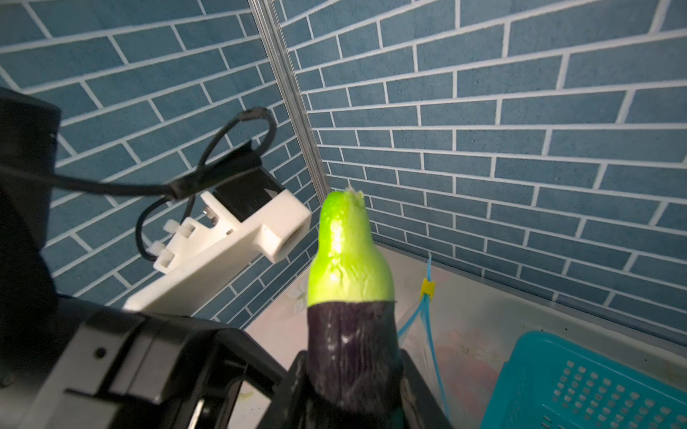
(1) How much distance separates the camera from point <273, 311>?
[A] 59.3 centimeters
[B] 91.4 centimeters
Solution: [A]
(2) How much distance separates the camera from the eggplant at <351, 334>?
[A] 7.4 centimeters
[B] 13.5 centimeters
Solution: [A]
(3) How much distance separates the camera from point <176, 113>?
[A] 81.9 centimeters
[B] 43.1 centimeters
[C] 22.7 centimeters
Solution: [B]
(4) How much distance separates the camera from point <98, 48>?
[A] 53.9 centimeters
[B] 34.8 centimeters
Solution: [B]
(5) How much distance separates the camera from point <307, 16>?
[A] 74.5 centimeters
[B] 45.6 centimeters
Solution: [B]
